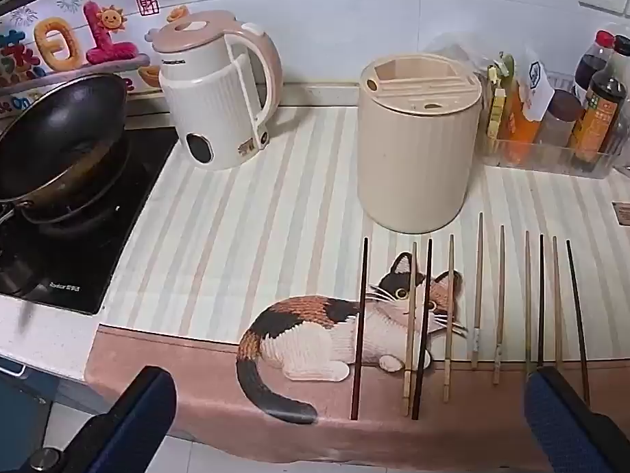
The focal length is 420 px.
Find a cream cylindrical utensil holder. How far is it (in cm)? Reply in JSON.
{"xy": [419, 144], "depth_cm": 45.2}
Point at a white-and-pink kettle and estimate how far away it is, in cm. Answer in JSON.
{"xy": [219, 96], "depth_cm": 56.4}
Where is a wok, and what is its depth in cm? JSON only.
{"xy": [57, 144], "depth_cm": 63.6}
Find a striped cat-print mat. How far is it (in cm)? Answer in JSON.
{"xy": [236, 233], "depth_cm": 59.4}
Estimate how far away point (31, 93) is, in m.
0.729
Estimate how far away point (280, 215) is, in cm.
61.0
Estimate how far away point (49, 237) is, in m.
0.597
